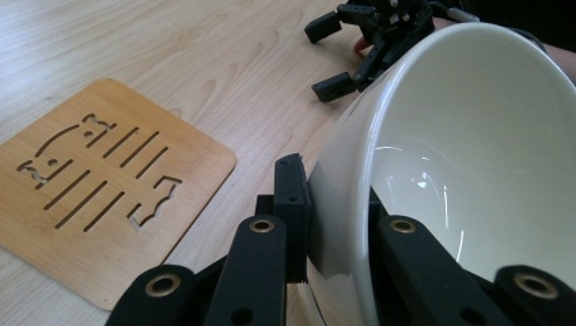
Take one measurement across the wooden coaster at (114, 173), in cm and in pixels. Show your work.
True size ≈ 14.3 cm
Opposite edges: (45, 271), (152, 102)
Size in pixels = √((152 − 45)² + (271 − 102)²) = 200 px
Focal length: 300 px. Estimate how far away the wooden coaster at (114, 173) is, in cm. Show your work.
Distance from the camera = focal length × true size / size in pixels = 300 × 14.3 / 200 = 21.4 cm
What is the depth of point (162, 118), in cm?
24.9
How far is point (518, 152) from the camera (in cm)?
16.7
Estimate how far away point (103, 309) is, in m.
0.17
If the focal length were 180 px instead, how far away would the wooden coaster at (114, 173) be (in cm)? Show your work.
Distance from the camera = focal length × true size / size in pixels = 180 × 14.3 / 200 = 12.9 cm
